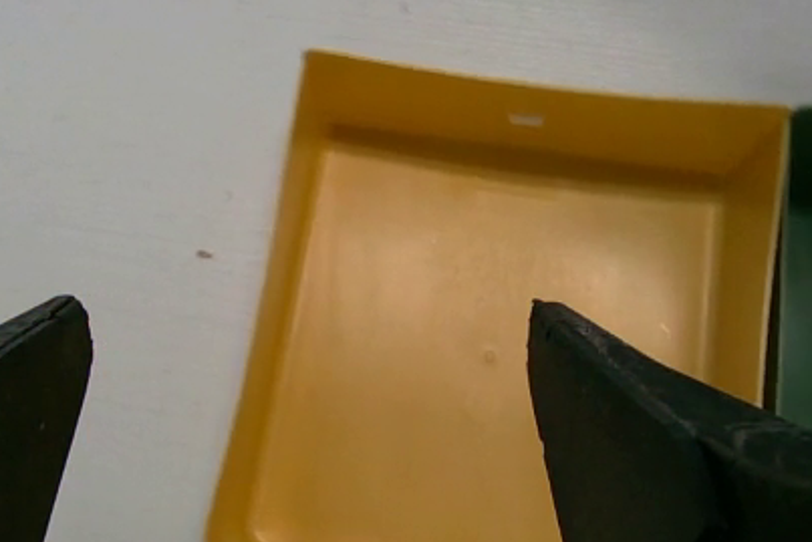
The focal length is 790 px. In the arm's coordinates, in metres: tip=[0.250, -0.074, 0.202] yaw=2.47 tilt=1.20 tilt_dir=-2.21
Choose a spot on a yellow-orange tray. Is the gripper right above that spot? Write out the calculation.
Yellow-orange tray: pixel (530, 113)
Where the gripper would land: (359, 413)
Error right in the image ≈ 0.072 m
Error up in the image ≈ 0.113 m
Image right, in the arm's axes = (cos(yaw), sin(yaw)) = (cos(2.47), sin(2.47)) = (-0.783, 0.622)
Image up, in the arm's axes = (-sin(yaw), cos(yaw)) = (-0.622, -0.783)
Move = error right * image right + error up * image up = 0.072 * (-0.783, 0.622) + 0.113 * (-0.622, -0.783) = (-0.127, -0.044) m
New position = tip + move = (0.250, -0.074) + (-0.127, -0.044) = (0.123, -0.118) m
Length of the move = sqrt((-0.127)^2 + (-0.044)^2) = 0.134 m
Lined up (within 0.02 m)? 0.134 >= 0.02, so no
